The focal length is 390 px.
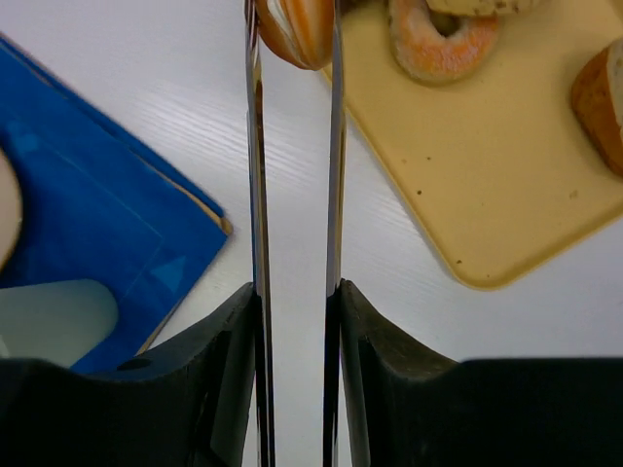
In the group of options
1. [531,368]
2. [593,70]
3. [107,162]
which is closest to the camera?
[531,368]

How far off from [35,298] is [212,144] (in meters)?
0.17

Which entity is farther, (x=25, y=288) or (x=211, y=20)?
(x=211, y=20)

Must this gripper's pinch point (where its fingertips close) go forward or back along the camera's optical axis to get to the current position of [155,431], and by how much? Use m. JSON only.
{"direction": "back", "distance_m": 0.100}

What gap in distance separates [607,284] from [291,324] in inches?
10.37

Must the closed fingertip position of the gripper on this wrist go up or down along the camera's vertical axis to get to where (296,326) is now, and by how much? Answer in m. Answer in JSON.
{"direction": "down", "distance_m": 0.059}

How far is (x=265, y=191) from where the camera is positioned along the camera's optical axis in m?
0.32

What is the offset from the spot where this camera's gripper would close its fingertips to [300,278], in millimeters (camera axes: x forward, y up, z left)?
(181, -17, 6)

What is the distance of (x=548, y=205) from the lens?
30.8 cm

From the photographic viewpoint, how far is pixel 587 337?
31.6 cm

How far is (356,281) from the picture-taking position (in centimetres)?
32.7

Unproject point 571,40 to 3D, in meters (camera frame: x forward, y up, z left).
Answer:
(0.292, 0.151, -0.199)

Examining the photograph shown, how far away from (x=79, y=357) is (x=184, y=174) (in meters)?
0.17

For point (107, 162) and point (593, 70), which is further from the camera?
point (107, 162)

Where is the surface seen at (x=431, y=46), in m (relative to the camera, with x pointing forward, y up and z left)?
(0.274, 0.136, -0.085)

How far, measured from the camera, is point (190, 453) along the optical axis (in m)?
0.06

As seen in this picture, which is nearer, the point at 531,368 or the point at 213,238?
the point at 531,368

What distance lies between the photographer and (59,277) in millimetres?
346

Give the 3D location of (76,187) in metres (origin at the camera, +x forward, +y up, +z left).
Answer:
(0.333, 0.043, 0.207)

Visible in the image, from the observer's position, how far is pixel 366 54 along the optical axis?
306 mm

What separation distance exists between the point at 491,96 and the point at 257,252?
0.23 meters

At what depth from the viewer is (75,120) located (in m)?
0.33

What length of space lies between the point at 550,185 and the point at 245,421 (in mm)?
310

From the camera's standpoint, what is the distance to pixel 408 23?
27.4 centimetres

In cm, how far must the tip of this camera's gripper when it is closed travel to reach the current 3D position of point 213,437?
8.8

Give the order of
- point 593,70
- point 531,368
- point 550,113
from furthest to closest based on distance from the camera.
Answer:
point 550,113
point 593,70
point 531,368

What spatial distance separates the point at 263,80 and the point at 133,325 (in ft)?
0.79
